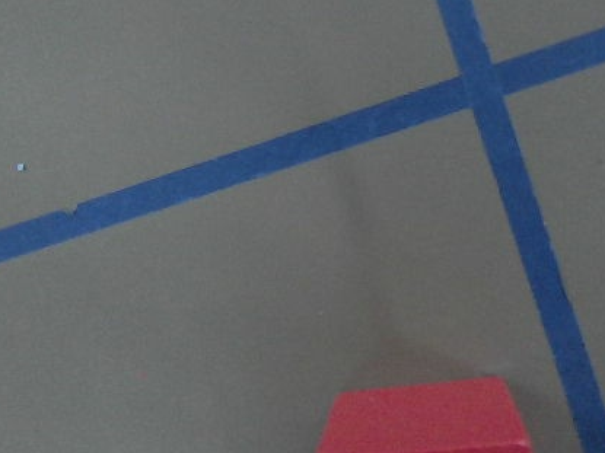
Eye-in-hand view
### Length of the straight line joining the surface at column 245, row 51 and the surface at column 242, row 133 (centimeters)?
About 2.5 centimeters.

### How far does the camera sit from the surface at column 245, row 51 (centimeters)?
Roughly 20.7 centimeters from the viewpoint.

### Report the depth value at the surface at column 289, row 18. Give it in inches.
That's 8.0 inches.

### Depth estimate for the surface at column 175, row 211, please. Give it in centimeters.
The surface at column 175, row 211 sits about 21.3 centimeters away.

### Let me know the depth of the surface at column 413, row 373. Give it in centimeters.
Estimated at 20.5 centimeters.

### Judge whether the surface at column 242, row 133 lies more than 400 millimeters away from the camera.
No.

